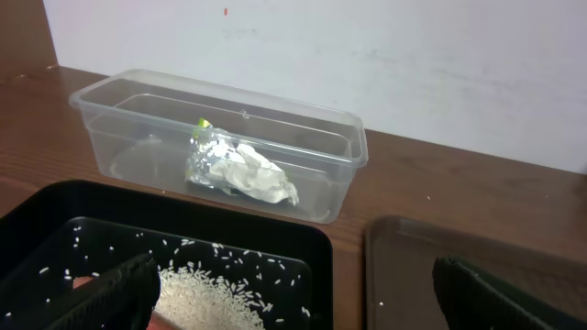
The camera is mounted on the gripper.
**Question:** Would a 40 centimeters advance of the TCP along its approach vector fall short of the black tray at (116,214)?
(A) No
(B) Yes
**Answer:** A

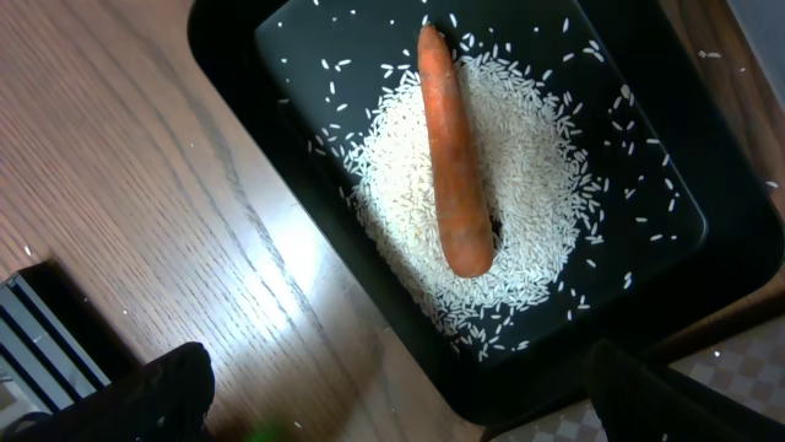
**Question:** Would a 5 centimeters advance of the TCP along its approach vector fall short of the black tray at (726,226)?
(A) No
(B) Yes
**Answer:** B

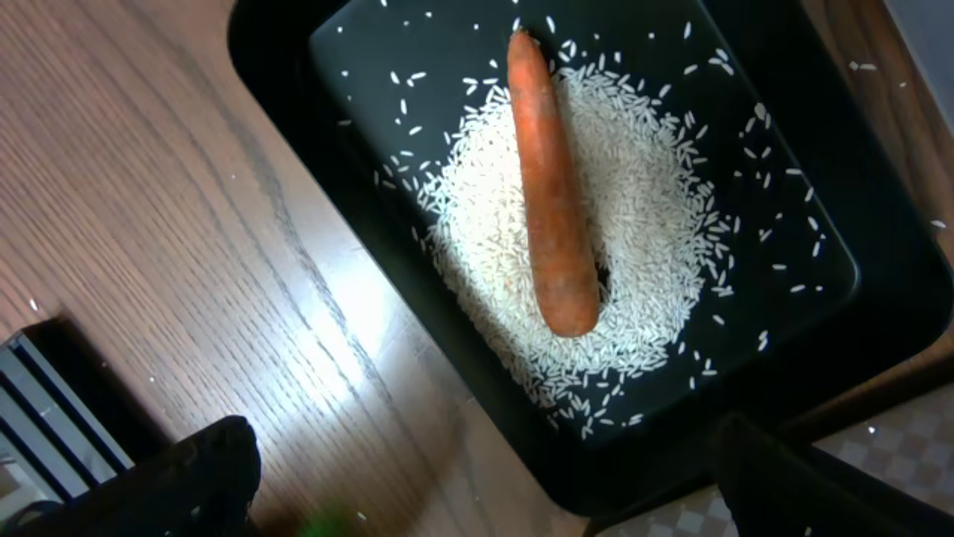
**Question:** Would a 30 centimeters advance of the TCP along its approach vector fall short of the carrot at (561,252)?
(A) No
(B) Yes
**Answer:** A

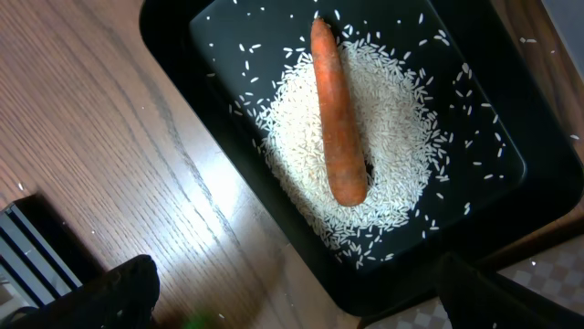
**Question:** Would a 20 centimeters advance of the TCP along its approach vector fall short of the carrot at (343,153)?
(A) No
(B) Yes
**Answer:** A

